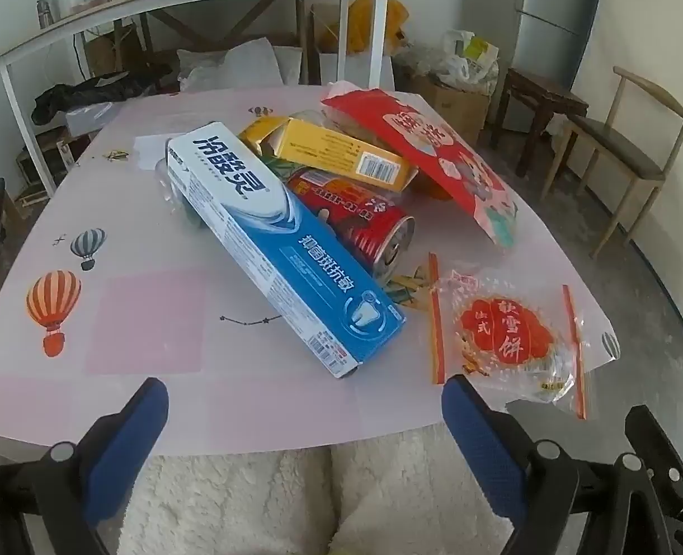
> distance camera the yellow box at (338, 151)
~24.5 cm
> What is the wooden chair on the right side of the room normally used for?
It is normally used for sitting on.
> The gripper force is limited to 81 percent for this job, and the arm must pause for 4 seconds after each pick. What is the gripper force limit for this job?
The gripper force limit is 81 percent.
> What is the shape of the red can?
Cylindrical
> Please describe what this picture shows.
A pile of packaged items, including a blue and white box, a yellow box, a red can and a red packet, lies on a pale pink table in a room, with gripper fingers visible at the bottom edge.
